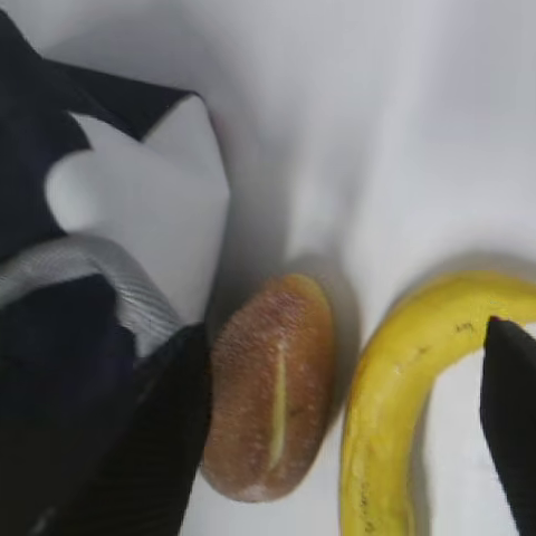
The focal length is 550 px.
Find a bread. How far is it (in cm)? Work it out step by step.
Pixel: (274, 351)
Edge pixels: (262, 500), (279, 279)
Apparent size = sqrt((279 - 262)^2 + (500 - 279)^2) = 222 px
Physical size ≈ 10.3 cm
Depth = focal length * physical size / apparent size = 550 * 10.3 / 222 = 25.5 cm
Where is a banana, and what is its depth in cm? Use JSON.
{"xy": [438, 326], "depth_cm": 23.1}
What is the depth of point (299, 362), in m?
0.239
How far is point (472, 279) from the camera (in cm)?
23.5
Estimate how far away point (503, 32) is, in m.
0.241
